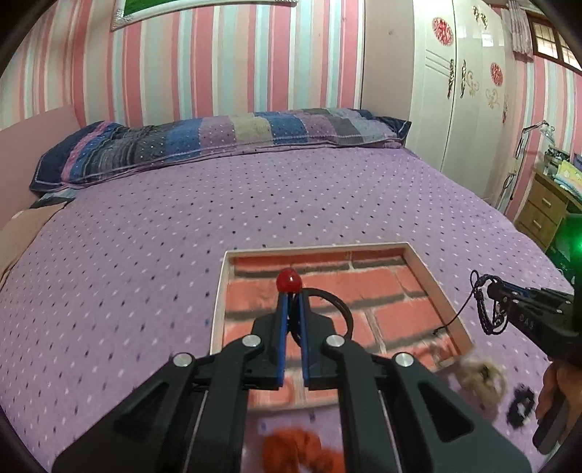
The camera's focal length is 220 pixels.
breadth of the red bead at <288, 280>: 0.6 inches
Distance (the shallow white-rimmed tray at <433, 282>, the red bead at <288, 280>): 11.7 inches
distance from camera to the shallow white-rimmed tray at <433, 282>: 12.0 inches
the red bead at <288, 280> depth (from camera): 4.8 inches
